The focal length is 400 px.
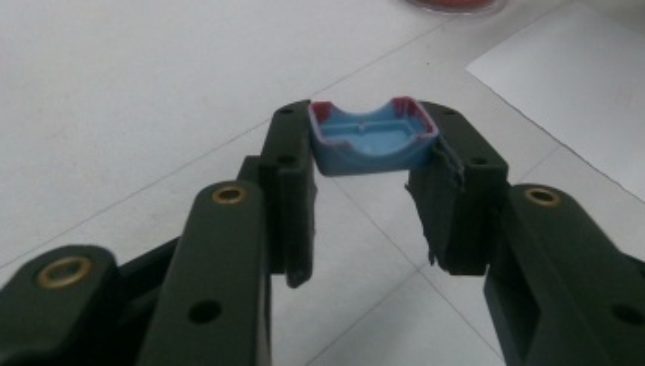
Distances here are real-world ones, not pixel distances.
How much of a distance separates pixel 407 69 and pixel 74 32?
0.573 feet

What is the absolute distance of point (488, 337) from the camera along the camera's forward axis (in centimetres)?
13.0

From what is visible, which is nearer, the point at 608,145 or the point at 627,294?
the point at 627,294

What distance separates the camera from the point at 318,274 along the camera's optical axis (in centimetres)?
14.2

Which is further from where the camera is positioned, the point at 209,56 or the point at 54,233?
the point at 209,56

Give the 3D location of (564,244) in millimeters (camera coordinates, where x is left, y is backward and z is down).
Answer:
(-40, -64, 10)

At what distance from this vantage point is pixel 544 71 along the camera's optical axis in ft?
0.65

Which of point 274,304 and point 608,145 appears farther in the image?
point 608,145

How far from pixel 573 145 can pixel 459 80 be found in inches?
2.36

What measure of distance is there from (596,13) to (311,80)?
17.6cm

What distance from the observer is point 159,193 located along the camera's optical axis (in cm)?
15.9

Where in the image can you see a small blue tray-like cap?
(368, 137)

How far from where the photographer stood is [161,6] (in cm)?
22.4

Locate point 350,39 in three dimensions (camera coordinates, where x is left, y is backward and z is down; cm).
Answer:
(-1.5, -21.1, -7.6)

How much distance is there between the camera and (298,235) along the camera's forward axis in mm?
85

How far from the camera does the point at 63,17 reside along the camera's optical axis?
8.56 inches

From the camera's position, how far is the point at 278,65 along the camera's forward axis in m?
0.20

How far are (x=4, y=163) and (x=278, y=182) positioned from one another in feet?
0.48
